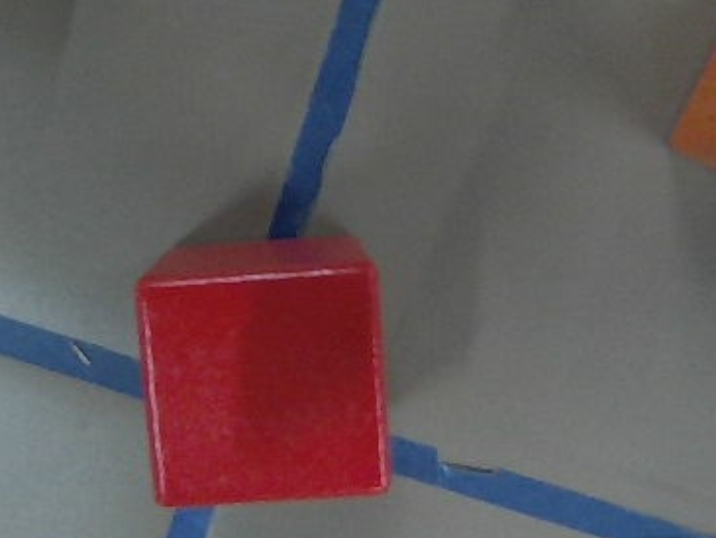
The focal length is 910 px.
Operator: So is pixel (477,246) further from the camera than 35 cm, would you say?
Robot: no
